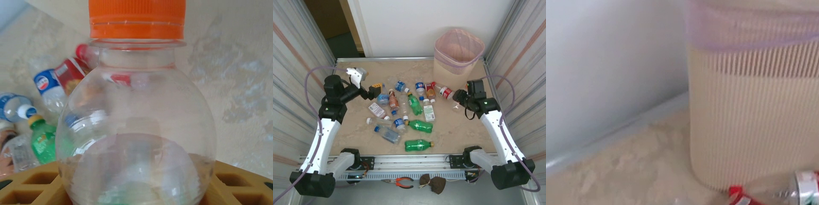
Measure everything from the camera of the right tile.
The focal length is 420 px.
Q1. What's the z-distance of the spot at x=583, y=71 from the camera?
A1. 73.1 cm.

Q2. Check the photo: how much farther is the spot at x=550, y=129 than the spot at x=772, y=102?
A2. 22.3 cm.

Q3. Guess how far the spot at x=796, y=204 is from the lens.
A3. 53.7 cm.

Q4. Looking at this photo, what's the depth of the spot at x=582, y=196?
A4. 59.2 cm.

